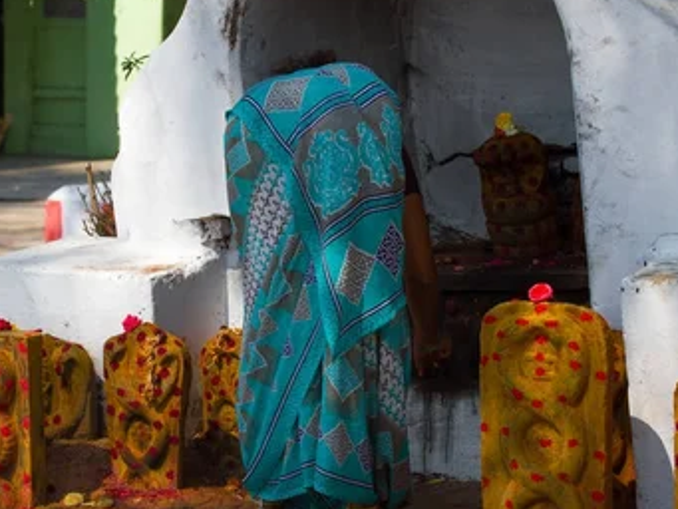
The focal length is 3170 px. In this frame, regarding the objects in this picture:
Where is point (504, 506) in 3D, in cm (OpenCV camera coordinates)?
(41, 62, 784)

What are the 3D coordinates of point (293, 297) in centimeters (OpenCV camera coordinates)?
(-12, 11, 829)

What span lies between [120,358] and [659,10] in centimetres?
186

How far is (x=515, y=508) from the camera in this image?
7814mm

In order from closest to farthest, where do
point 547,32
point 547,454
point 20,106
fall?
point 547,454 → point 547,32 → point 20,106

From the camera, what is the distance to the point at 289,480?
27.2 feet

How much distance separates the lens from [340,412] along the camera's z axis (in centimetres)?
815

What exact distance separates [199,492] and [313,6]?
2227 millimetres

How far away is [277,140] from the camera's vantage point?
821 cm

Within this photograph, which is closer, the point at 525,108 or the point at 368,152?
the point at 368,152

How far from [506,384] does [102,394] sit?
2417 millimetres

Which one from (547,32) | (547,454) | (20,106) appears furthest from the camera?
(20,106)

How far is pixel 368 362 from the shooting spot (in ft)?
27.0

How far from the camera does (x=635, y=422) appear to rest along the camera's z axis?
8177mm

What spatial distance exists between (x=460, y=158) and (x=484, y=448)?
13.7ft

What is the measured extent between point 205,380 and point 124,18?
18839 millimetres

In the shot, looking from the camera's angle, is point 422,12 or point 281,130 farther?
point 422,12

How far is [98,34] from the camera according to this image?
28.5 m

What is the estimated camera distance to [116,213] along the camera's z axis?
10.6m

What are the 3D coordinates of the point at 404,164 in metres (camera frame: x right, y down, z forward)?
(0.18, -0.24, 8.50)

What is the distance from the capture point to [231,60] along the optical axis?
1005 cm

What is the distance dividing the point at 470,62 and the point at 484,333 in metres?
4.20

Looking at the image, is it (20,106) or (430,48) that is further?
(20,106)
